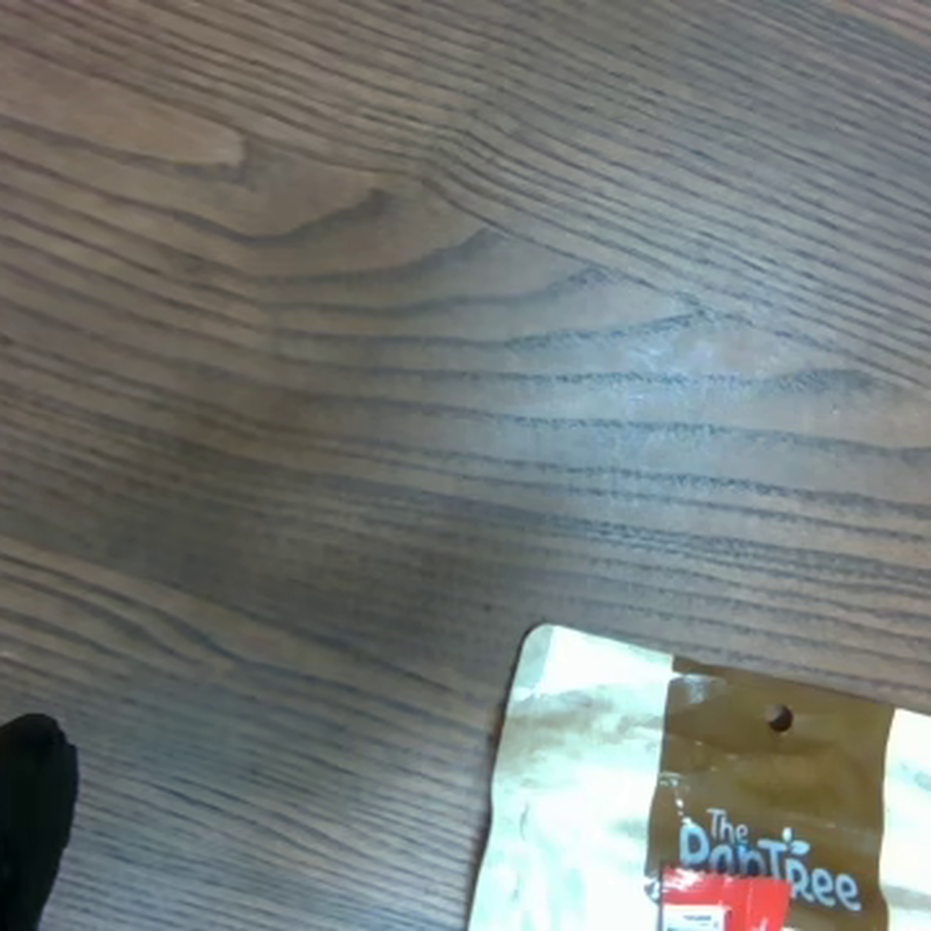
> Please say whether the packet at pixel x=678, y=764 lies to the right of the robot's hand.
Yes
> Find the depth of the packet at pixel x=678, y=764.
24.6cm
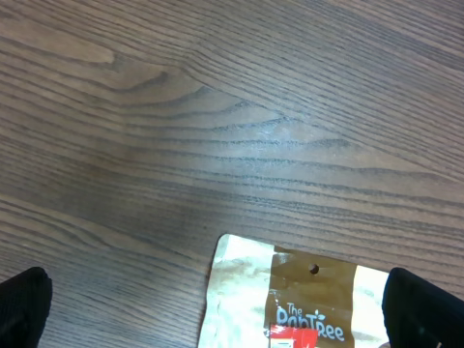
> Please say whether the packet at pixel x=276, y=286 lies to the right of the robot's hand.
Yes
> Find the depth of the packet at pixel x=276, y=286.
24.7cm
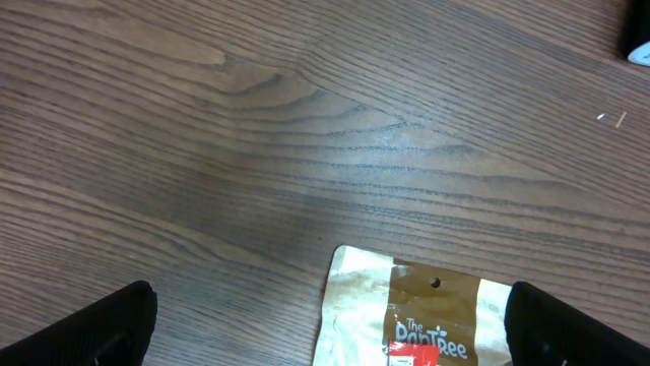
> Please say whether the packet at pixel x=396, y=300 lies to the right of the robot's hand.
Yes
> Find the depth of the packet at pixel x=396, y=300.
24.6cm
